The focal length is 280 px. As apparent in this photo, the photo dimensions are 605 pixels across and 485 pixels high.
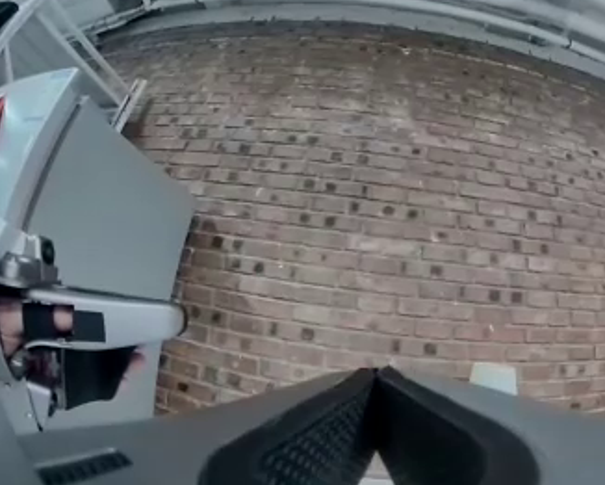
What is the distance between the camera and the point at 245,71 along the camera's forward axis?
1.159 m

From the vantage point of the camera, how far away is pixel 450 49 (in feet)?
3.311

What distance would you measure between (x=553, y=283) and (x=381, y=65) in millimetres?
1093

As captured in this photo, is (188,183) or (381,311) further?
(188,183)

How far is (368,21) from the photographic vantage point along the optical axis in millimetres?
1137

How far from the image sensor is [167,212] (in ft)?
2.616

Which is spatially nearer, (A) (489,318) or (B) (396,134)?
(A) (489,318)

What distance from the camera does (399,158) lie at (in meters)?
0.902

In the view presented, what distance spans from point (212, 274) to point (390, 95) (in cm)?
92.7

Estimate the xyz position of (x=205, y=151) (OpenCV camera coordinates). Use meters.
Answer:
(-0.385, -0.345, 1.069)

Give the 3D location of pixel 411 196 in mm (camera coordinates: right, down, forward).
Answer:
(351, -154, 859)

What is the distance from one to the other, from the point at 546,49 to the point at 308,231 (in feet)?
5.059

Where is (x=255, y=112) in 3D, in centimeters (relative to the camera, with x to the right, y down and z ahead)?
(-20.3, -51.1, 107.6)

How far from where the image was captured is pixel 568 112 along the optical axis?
2.658 feet

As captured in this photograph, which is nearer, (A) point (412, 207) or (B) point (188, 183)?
(A) point (412, 207)

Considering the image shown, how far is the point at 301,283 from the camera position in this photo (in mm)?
858

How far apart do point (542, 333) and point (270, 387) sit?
86.2cm

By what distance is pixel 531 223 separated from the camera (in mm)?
744

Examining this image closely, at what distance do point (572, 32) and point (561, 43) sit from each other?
0.090 meters

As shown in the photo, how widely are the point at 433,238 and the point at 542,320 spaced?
17.93 inches

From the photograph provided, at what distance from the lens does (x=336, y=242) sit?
2.850ft
